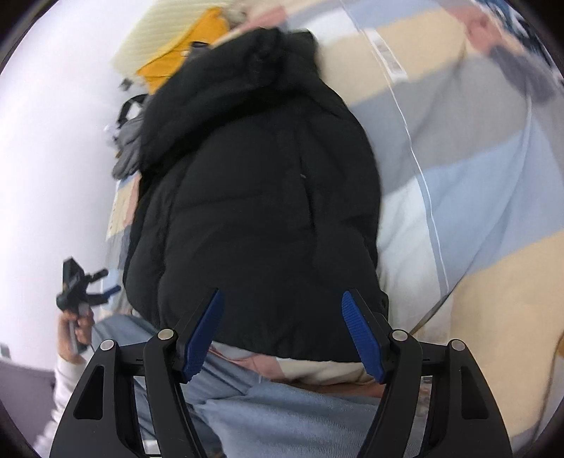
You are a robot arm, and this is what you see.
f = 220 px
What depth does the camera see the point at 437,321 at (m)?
About 0.147 m.
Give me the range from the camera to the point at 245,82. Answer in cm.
I'd say 27.3 cm.
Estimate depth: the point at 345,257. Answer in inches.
7.3 in, roughly.
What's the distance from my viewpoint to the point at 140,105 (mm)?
Maybe 1098 mm.
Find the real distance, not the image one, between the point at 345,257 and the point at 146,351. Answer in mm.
Straight line: 167 mm.
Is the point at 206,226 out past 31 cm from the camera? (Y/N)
N
